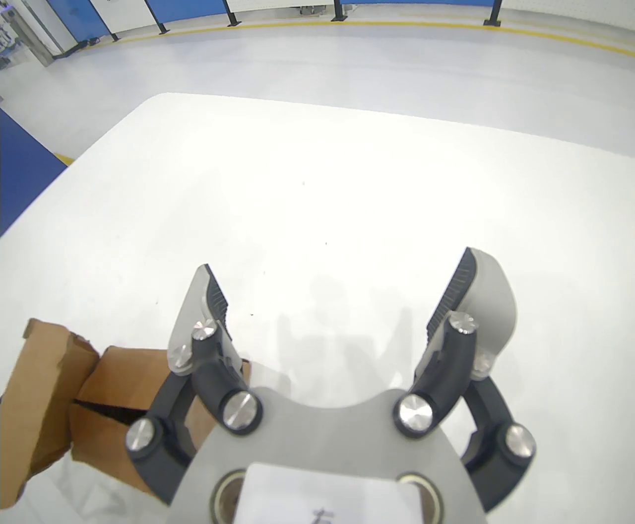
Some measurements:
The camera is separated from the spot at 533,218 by 10.3 inches.
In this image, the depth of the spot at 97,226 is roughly 13.4 inches.
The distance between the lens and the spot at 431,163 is 12.7 inches.
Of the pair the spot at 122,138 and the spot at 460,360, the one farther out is the spot at 122,138.
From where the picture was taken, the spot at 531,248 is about 9.6 inches away.
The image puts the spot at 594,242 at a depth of 9.4 inches.
